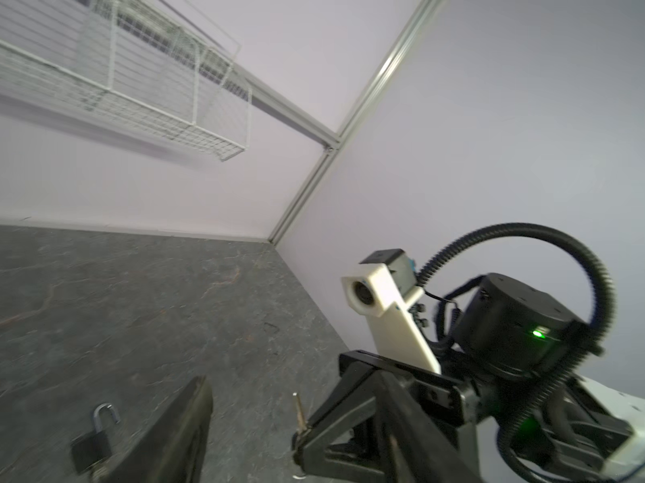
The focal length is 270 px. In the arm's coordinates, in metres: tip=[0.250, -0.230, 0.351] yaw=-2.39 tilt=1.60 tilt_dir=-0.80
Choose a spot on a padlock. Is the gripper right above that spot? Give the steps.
Padlock: pixel (90, 448)
Spot straight below the gripper: below the image
Error right in the image: about -0.054 m
Error up in the image: about 0.124 m
Image right, in the arm's axes = (cos(yaw), sin(yaw)) = (cos(-2.39), sin(-2.39)) = (-0.731, -0.683)
Image up, in the arm's axes = (-sin(yaw), cos(yaw)) = (0.683, -0.731)
Move = error right * image right + error up * image up = -0.054 * (-0.731, -0.683) + 0.124 * (0.683, -0.731) = (0.124, -0.054) m
New position = tip + move = (0.250, -0.230) + (0.124, -0.054) = (0.374, -0.284) m
Length of the move = sqrt(0.124^2 + (-0.054)^2) = 0.135 m
Lined up (within 0.02 m)? 0.135 >= 0.02, so no
